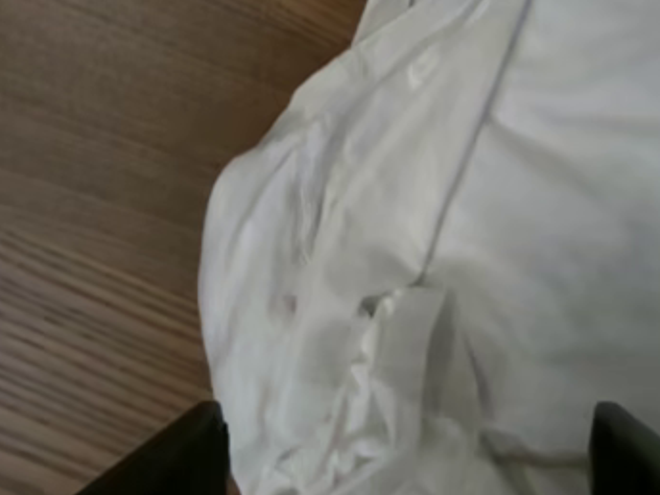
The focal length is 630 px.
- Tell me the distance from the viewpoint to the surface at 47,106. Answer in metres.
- 0.255 m
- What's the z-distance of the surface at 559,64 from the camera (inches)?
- 9.9 in
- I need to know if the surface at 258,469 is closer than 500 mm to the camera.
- Yes
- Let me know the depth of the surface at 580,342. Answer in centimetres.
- 28.7 cm
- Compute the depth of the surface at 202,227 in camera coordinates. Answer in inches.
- 10.6 in
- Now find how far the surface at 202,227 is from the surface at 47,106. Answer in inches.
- 2.9 in
